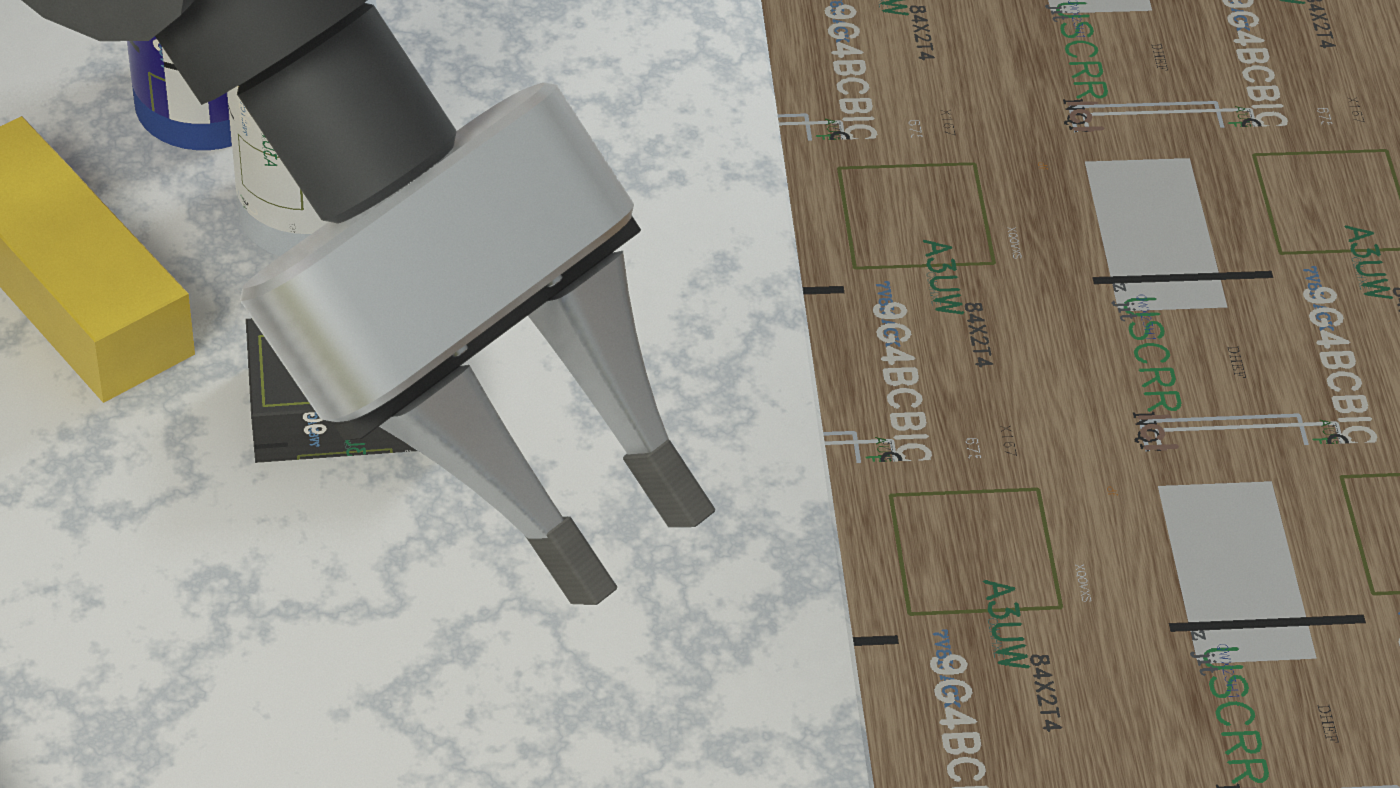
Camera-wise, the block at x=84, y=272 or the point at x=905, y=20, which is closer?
the block at x=84, y=272
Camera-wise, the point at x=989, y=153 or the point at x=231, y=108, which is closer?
the point at x=231, y=108
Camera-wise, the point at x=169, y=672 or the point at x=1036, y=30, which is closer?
the point at x=169, y=672
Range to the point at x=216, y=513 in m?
1.23 m
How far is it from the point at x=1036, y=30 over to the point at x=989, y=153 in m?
0.14 m
